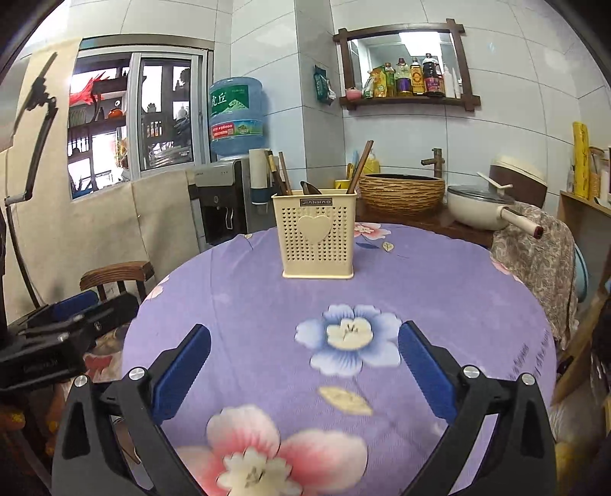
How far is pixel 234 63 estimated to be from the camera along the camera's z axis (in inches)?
39.07

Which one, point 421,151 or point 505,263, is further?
point 421,151

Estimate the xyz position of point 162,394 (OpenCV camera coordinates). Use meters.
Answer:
(-0.051, 0.049, 0.061)

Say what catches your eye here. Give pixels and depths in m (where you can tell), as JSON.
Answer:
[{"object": "cream utensil holder", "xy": [316, 233], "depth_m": 0.400}, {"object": "dark handle", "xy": [310, 188]}]

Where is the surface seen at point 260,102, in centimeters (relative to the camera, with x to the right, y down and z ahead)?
(-21.5, -74.3, 92.8)

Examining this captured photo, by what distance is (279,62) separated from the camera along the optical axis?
0.85m

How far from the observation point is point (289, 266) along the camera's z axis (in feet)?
1.44

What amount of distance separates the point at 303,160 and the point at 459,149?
80.5 cm

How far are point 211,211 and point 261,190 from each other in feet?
1.11

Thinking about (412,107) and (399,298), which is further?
(412,107)

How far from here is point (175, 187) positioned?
3.279 ft

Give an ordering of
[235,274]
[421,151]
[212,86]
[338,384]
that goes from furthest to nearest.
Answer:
[421,151] → [212,86] → [235,274] → [338,384]

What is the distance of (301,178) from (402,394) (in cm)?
100.9

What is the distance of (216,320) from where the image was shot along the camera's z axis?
32.8cm

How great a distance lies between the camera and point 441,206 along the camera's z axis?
3.226 feet

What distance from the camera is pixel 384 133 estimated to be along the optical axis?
1111 mm

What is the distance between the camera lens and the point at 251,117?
907 mm

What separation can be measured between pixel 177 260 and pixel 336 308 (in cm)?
102.0
